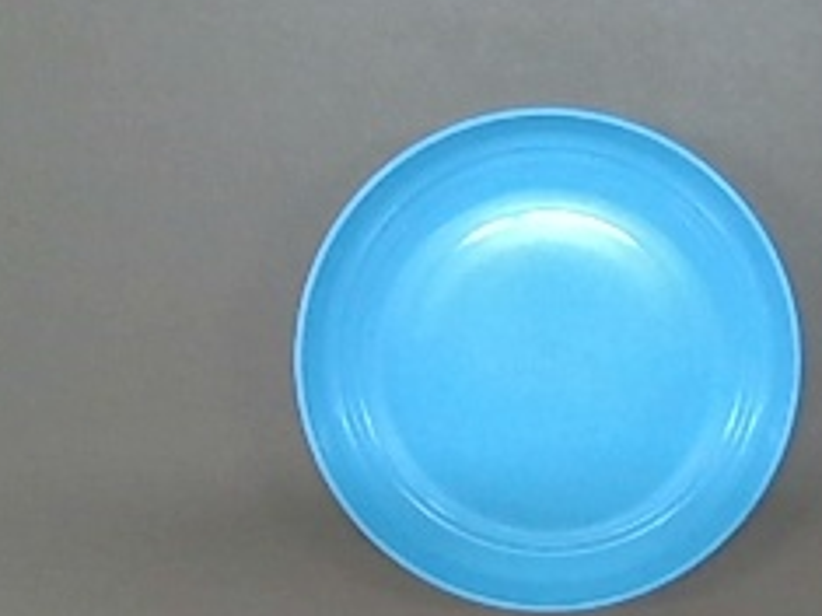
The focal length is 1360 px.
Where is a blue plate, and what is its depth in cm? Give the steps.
Pixel: (550, 348)
Endpoints: (295, 360), (799, 360)
Apparent size = 799 − 295 = 504 px
Real size ≈ 19.8 cm
Depth = focal length × real size / apparent size = 1360 × 19.8 / 504 = 53.4 cm
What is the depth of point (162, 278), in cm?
55.3
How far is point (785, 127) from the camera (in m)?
0.54
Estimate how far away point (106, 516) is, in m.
0.57
